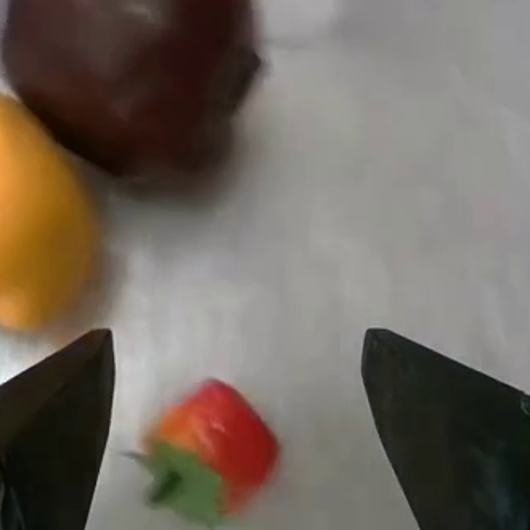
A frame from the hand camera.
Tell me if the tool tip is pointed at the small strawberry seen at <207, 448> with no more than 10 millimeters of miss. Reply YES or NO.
NO
